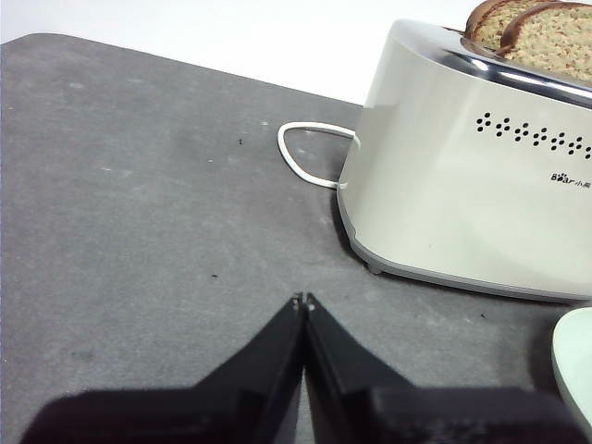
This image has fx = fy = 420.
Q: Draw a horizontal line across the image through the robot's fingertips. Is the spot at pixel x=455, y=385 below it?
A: Yes.
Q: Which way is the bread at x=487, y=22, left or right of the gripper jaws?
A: Going by the photo, right.
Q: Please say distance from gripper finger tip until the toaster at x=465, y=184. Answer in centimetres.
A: 20.3 centimetres in a straight line.
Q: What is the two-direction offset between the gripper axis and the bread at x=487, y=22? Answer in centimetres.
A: The gripper should go 14.7 centimetres right and 10.3 centimetres up.
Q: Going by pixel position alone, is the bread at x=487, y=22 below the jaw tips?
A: No.
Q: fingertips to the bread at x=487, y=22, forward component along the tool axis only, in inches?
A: Around 10.0 inches forward.
